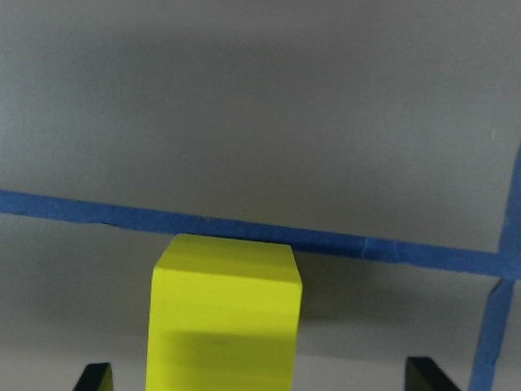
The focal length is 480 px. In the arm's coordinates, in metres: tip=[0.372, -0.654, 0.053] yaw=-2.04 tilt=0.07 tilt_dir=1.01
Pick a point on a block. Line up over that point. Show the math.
Block: at (226, 295)
Going straight down, the gripper lands at: (255, 370)
Gap right in the image ~ -0.009 m
Gap up in the image ~ 0.026 m
Image right, in the arm's axes = (cos(yaw), sin(yaw)) = (cos(-2.04), sin(-2.04)) = (-0.452, -0.892)
Image up, in the arm's axes = (-sin(yaw), cos(yaw)) = (0.892, -0.452)
Move = gap right * image right + gap up * image up = -0.009 * (-0.452, -0.892) + 0.026 * (0.892, -0.452) = (0.027, -0.004) m
New position = tip + move = (0.372, -0.654) + (0.027, -0.004) = (0.399, -0.658) m
Distance to move = sqrt(0.027**2 + (-0.004)**2) = 0.027 m
Lined up before moving (within 0.02 m)? 0.027 >= 0.02, so no
